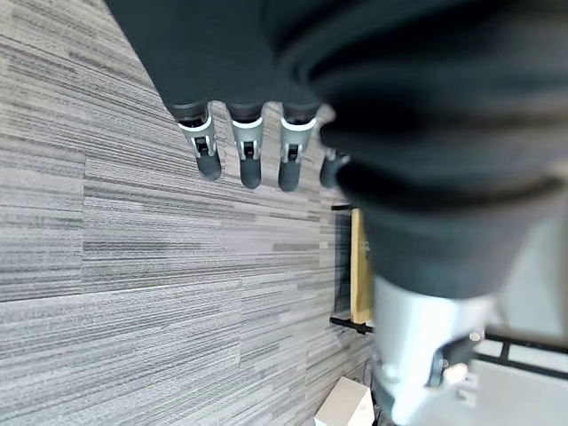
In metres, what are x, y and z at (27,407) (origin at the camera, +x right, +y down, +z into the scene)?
(-0.478, 0.322, 0.492)

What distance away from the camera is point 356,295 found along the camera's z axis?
1.212m

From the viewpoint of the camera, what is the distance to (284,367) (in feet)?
3.371

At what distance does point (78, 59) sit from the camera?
0.537 m

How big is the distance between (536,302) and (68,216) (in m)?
1.439

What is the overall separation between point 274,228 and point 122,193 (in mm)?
487

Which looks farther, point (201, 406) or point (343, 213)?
point (343, 213)

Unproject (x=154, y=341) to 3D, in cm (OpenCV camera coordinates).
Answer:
(-32.8, 26.9, 67.3)

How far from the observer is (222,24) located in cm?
5.8

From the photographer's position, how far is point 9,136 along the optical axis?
1.535ft

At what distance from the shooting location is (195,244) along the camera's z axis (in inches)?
29.47

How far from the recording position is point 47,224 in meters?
0.513

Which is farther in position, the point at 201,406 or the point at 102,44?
the point at 201,406

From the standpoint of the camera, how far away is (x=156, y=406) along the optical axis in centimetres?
67.7

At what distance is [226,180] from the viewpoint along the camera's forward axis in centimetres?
82.0

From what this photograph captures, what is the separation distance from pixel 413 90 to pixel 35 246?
2.177 ft

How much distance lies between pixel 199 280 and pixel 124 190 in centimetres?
29.3

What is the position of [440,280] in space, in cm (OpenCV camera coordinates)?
(3.6, 1.2, 6.6)

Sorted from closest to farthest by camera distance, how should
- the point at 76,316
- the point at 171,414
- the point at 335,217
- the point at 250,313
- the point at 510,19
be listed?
the point at 510,19 < the point at 76,316 < the point at 171,414 < the point at 250,313 < the point at 335,217

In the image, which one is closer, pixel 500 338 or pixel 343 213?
pixel 500 338

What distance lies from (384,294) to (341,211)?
1.258 metres

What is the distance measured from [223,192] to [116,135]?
0.963 feet

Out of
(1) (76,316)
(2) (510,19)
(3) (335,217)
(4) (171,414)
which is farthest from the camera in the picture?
(3) (335,217)
